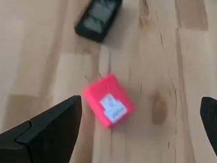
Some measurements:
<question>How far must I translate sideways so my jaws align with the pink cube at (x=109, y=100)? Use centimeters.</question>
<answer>Left 2.2 centimetres.</answer>
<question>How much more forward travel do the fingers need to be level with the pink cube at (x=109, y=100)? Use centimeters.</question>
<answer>5.6 centimetres.</answer>
